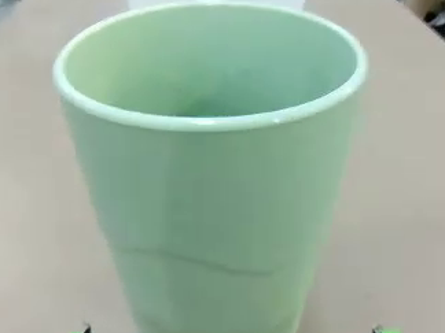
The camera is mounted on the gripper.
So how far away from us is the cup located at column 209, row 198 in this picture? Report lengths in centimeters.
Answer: around 11.5 cm
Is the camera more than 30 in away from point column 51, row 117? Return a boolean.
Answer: false
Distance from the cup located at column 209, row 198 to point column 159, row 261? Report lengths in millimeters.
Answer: around 31 mm
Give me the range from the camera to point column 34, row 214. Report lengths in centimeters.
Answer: around 32.0 cm
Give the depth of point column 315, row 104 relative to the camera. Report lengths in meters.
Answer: around 0.109 m
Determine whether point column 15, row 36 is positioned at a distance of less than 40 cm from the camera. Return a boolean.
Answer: false
